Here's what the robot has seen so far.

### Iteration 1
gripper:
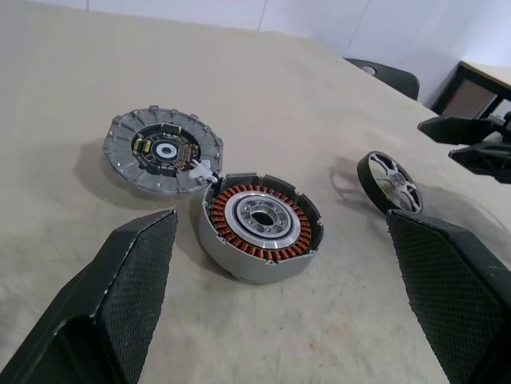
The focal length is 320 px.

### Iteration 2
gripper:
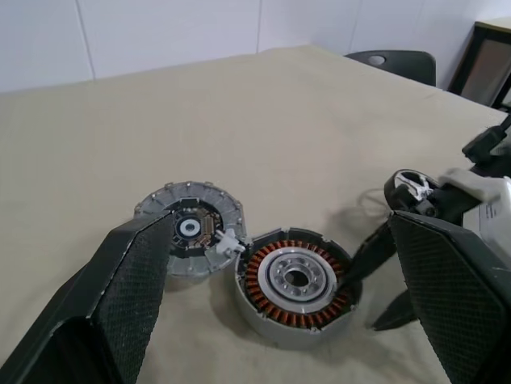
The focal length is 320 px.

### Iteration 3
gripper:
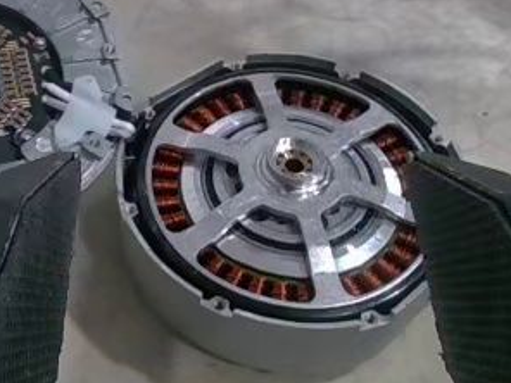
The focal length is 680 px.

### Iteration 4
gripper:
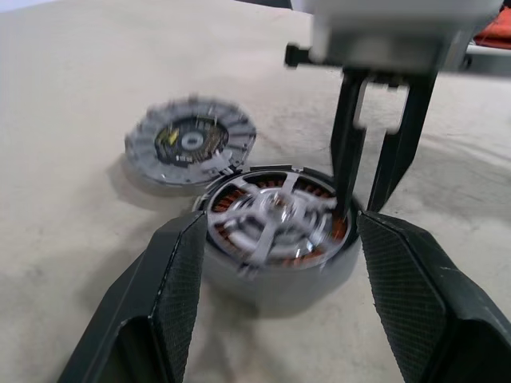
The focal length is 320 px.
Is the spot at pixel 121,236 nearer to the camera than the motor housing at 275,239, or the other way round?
The motor housing at 275,239.
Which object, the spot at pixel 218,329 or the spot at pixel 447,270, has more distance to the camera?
The spot at pixel 218,329.
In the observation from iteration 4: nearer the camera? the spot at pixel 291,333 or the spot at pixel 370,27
The spot at pixel 370,27.
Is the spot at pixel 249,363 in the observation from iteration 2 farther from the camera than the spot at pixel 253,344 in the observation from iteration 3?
Yep.
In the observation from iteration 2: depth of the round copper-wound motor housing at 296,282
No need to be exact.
Approximately 9in.
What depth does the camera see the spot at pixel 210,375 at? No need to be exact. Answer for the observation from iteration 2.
Approximately 7in.
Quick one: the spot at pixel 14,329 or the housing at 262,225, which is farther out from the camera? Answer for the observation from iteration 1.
The housing at 262,225.
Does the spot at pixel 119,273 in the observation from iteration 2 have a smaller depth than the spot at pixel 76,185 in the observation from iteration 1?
Yep.
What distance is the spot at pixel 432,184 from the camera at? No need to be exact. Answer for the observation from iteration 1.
Approximately 16in.
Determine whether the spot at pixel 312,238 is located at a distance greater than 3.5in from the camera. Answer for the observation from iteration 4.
Yep.
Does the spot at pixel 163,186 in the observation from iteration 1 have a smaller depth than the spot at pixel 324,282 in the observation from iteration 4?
Nope.
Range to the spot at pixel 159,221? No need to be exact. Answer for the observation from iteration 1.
Approximately 4in.
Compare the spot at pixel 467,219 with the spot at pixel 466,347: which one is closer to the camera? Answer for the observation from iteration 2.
The spot at pixel 466,347.
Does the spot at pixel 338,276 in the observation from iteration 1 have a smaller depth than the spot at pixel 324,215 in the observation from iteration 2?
Yep.
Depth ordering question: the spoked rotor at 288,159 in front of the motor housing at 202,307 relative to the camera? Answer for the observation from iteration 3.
Nope.
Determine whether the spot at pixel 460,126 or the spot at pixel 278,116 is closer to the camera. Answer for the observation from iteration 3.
The spot at pixel 278,116.
